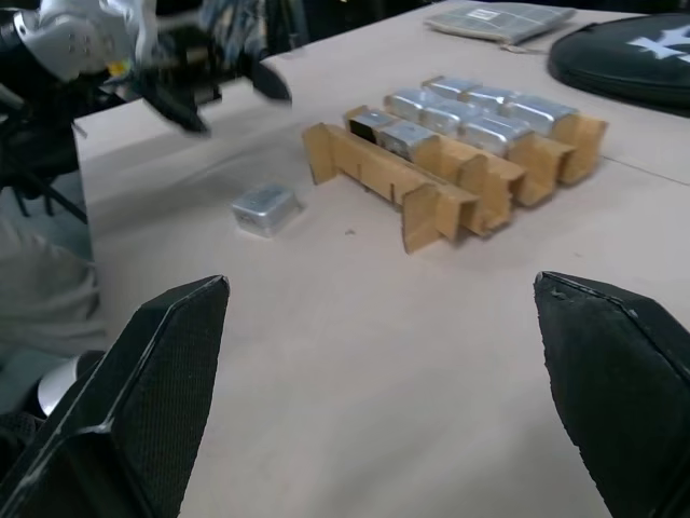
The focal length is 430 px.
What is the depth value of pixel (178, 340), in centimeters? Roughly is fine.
~7 centimeters.
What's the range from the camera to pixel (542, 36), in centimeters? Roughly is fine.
~58 centimeters.
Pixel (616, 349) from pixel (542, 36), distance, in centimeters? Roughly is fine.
~65 centimeters.
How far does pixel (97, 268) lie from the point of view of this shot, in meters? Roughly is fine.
~0.35 meters.
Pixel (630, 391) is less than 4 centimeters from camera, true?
No.
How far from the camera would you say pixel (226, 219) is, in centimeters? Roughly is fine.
~37 centimeters.
